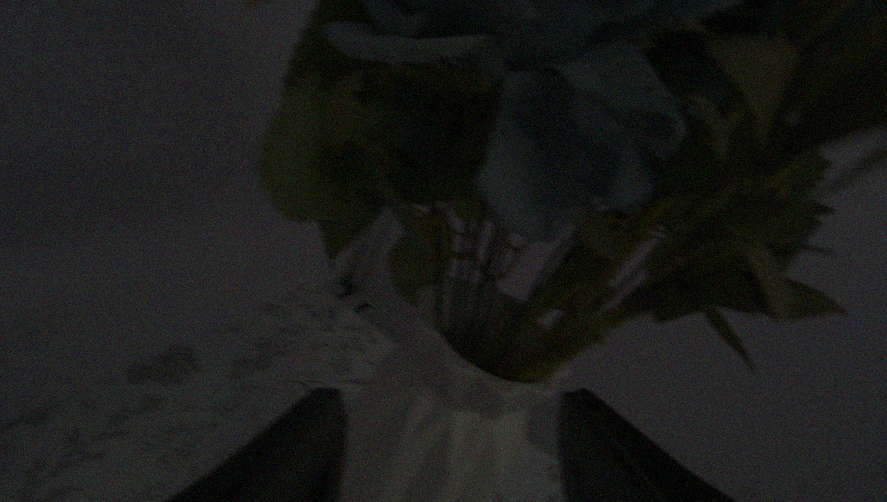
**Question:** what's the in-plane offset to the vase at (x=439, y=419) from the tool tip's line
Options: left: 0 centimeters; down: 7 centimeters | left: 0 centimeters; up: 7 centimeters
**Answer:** left: 0 centimeters; down: 7 centimeters

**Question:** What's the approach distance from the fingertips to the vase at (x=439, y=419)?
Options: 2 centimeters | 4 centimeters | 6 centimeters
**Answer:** 6 centimeters

